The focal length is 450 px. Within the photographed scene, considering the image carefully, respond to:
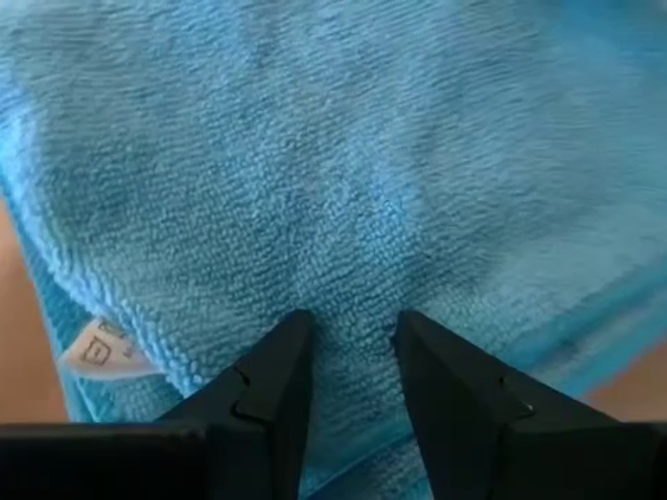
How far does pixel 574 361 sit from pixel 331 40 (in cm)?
11.6

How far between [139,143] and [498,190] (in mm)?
101

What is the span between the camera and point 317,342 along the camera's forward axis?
111 millimetres

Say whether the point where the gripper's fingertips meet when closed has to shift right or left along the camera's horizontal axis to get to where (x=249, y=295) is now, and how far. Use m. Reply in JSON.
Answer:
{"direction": "left", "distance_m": 0.028}

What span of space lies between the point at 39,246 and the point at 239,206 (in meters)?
0.049

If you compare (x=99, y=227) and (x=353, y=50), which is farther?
(x=353, y=50)

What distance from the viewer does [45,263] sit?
0.350 ft

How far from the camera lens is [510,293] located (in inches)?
4.75

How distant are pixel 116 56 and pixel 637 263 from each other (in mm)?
160

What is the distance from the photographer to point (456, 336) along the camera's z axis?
0.292ft

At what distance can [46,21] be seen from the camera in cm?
12.6

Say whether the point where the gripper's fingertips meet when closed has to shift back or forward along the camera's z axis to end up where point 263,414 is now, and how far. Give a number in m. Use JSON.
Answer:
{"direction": "back", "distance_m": 0.051}

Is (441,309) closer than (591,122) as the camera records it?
Yes

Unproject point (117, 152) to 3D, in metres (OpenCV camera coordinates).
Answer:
(-0.057, -0.026, 0.118)

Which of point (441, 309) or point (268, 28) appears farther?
point (268, 28)

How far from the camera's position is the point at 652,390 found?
0.118m

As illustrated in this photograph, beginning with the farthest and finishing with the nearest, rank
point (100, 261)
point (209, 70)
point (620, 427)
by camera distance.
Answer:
1. point (209, 70)
2. point (100, 261)
3. point (620, 427)

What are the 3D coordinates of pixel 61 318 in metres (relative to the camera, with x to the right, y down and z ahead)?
(-0.064, 0.016, 0.104)

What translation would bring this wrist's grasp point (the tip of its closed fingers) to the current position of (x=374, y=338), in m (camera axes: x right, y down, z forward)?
(0.003, 0.002, 0.004)

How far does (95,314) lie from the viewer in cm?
10.4

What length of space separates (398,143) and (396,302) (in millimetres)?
47

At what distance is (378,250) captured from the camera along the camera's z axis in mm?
119

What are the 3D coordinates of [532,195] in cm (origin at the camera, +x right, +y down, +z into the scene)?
(5.8, -1.6, 13.2)

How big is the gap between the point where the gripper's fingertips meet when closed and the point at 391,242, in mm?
26

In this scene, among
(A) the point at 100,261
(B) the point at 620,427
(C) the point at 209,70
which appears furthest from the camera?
(C) the point at 209,70

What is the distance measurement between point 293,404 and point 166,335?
45 millimetres

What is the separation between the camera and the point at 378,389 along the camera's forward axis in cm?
10.9
